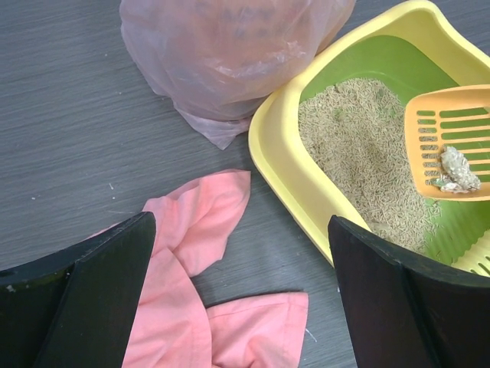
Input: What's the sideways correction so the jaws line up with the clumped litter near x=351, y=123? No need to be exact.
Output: Right: 6 inches
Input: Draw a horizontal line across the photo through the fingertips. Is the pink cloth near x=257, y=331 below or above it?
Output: Below
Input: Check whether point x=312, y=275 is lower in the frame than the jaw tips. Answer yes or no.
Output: Yes
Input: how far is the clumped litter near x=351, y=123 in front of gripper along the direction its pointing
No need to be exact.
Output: 11 inches
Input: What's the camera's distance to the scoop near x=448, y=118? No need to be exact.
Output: 11 inches
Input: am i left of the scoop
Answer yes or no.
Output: Yes
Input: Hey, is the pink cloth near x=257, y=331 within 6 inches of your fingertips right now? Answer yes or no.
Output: No
